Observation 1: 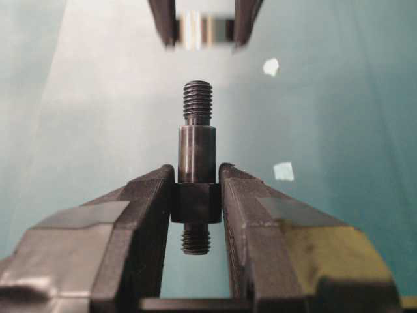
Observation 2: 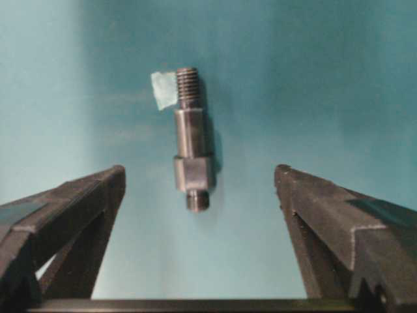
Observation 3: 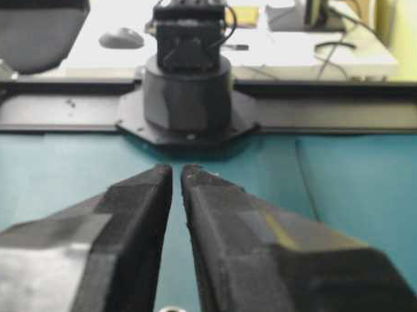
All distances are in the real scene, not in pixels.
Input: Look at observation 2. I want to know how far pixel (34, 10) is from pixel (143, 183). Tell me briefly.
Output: Somewhere around 0.089 meters.
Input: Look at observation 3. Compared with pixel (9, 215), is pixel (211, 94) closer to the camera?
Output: No
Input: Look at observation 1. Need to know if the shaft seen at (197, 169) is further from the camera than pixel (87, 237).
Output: Yes
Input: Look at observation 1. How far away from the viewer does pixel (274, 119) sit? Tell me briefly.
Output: I'd say 0.268 meters.
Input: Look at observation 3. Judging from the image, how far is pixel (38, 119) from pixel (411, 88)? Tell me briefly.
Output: approx 0.512 meters
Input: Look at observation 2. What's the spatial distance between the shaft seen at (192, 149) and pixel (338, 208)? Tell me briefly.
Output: My estimate is 0.094 meters.
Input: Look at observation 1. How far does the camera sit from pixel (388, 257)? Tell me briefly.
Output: I'd say 0.233 meters.
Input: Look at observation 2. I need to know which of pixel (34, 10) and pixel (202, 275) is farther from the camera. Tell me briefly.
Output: Pixel (202, 275) is further away.
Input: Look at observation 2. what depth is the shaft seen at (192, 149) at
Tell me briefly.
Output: It's 0.186 meters away.
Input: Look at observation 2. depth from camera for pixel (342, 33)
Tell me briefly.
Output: Looks like 0.193 meters.
